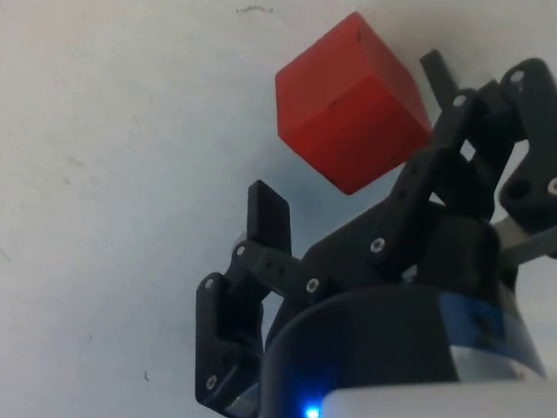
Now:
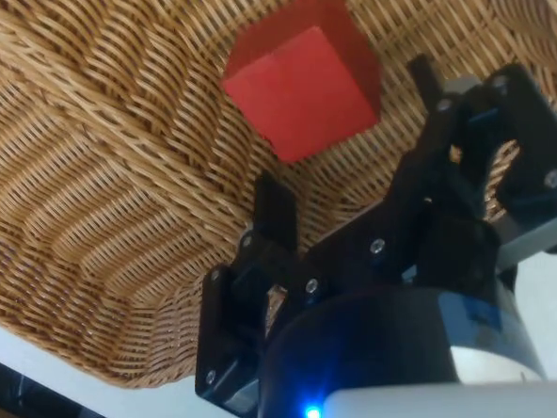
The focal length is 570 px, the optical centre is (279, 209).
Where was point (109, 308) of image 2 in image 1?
out of view
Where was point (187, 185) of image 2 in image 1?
out of view
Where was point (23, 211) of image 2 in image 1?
out of view
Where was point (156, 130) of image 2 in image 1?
out of view
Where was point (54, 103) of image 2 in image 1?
out of view
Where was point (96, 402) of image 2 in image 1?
out of view
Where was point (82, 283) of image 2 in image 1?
out of view
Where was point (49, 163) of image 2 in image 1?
out of view
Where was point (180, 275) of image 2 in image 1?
out of view
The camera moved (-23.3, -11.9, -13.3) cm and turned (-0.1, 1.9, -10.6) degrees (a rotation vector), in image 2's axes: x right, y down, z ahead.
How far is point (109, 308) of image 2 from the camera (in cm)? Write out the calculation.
In image 1: out of view, so can't triangulate
Depth by eye ≈ 44.3 cm
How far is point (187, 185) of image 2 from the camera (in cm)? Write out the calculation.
In image 1: out of view, so can't triangulate
Depth by eye ≈ 28.0 cm
